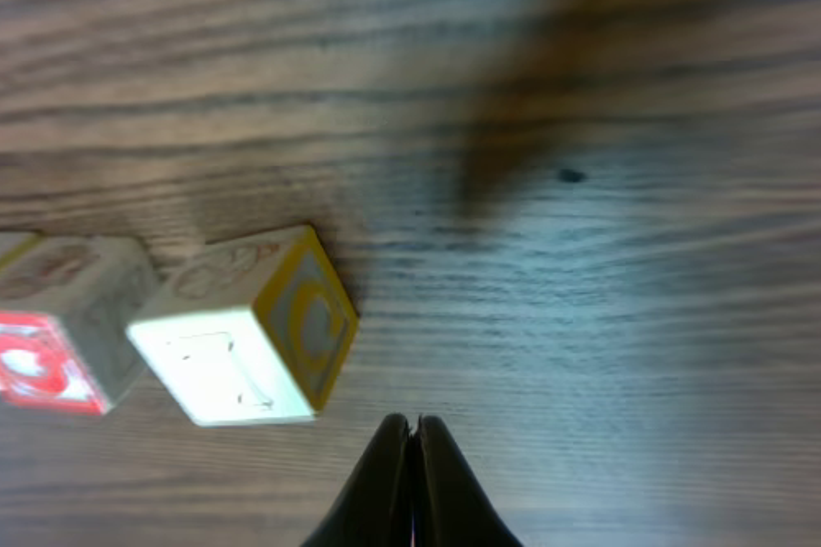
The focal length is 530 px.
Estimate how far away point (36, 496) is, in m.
0.234
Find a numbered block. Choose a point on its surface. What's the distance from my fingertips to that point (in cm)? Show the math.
Where the fingertips would meet: pixel (409, 445), depth ≈ 9.5 cm
Numbered block: pixel (242, 332), depth ≈ 9.6 cm
Ahead = object depth - fingertip depth = 9.6 - 9.5 = 0.1 cm
Right of the fingertips ≈ -3.0 cm
Down from the fingertips ≈ -2.0 cm
Total distance = sqrt(ahead^2 + right^2 + down^2) = sqrt(0.1^2 + (-3.0)^2 + (-2.0)^2) = 3.6 cm
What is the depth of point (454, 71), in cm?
9.1
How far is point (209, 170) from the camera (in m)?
0.114
